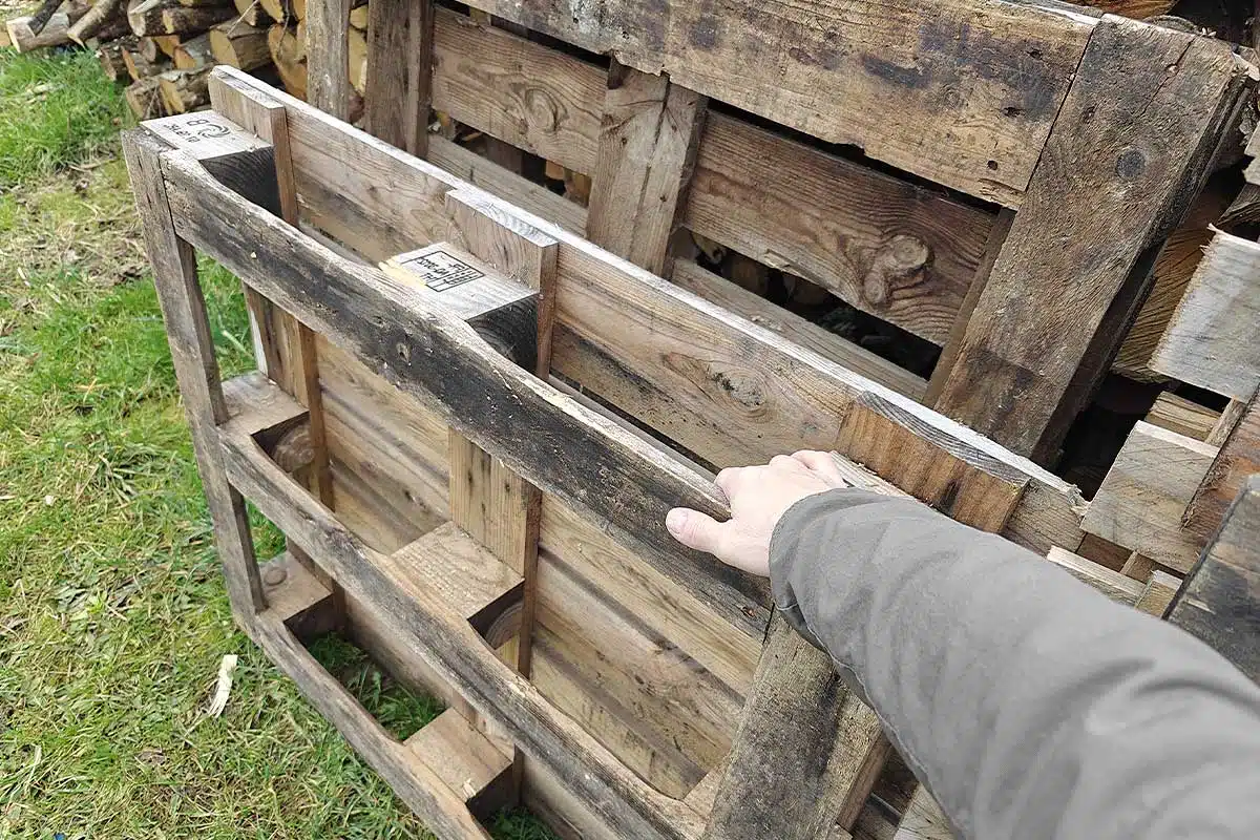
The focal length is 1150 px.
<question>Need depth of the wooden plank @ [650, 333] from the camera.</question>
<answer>115.0 centimetres.</answer>
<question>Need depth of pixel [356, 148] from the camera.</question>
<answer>132.9 centimetres.</answer>
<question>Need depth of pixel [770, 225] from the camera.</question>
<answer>128.8 centimetres.</answer>
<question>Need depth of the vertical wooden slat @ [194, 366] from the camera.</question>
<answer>154.6 centimetres.</answer>
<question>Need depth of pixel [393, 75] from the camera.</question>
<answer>159.2 centimetres.</answer>
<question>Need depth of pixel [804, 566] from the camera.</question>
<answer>85.1 centimetres.</answer>
